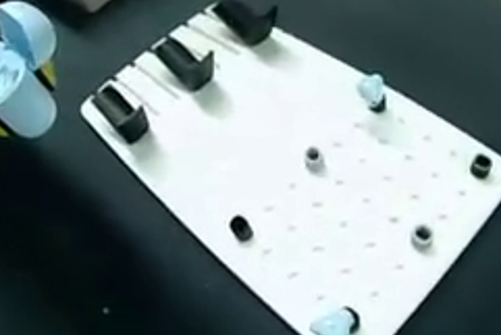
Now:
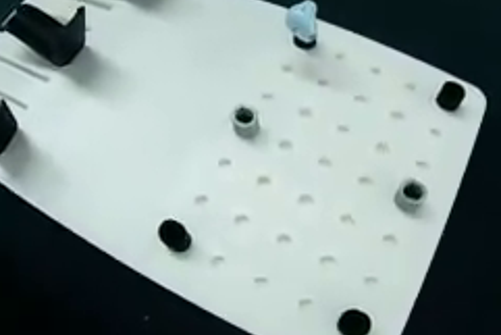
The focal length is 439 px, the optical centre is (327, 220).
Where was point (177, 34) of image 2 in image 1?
[281, 83]
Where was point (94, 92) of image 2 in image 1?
[211, 114]
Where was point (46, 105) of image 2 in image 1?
[173, 116]
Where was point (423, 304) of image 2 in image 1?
[414, 324]
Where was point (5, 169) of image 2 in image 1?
[132, 154]
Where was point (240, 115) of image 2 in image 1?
[309, 153]
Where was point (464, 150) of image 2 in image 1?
[483, 212]
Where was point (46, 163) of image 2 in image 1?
[164, 157]
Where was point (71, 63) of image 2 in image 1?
[199, 90]
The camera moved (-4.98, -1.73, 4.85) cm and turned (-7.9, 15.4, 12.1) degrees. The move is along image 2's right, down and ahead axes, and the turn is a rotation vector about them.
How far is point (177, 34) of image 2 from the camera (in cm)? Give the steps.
Same point in image 1: (281, 83)
Lens distortion: too large to triangulate
Depth ≈ 21.3 cm
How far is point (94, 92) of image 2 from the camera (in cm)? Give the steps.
Same point in image 1: (211, 114)
Lens distortion: too large to triangulate
Depth ≈ 19.8 cm
